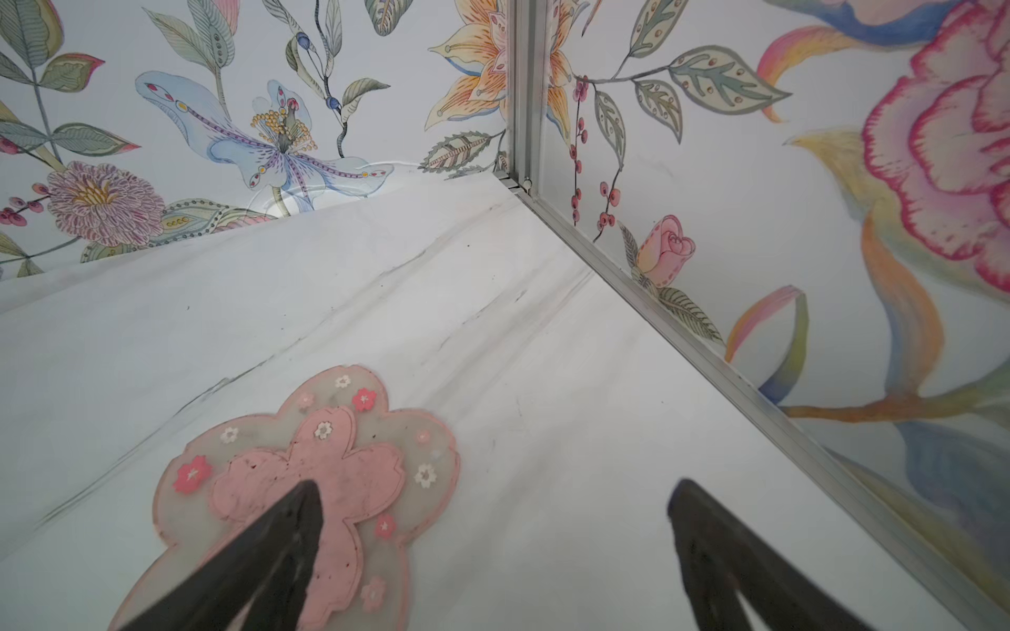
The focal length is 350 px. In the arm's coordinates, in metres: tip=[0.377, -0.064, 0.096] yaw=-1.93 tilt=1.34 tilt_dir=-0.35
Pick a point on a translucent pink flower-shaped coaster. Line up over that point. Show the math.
Translucent pink flower-shaped coaster: at (380, 458)
Spot straight below the gripper: (496, 592)
Gap right in the picture ≈ -0.061 m
Gap up in the picture ≈ 0.055 m
Picture right, in the arm's axes = (cos(yaw), sin(yaw)) = (cos(-1.93), sin(-1.93)) = (-0.352, -0.936)
Picture up, in the arm's axes = (-sin(yaw), cos(yaw)) = (0.936, -0.352)
Move = gap right × picture right + gap up × picture up = -0.061 × (-0.352, -0.936) + 0.055 × (0.936, -0.352) = (0.073, 0.038) m
Goal = tip + move = (0.377, -0.064) + (0.073, 0.038) = (0.450, -0.026) m
Length of the move = √(0.073² + 0.038²) = 0.082 m
Already lined up (within 0.02 m)? 0.082 ≥ 0.02, so no
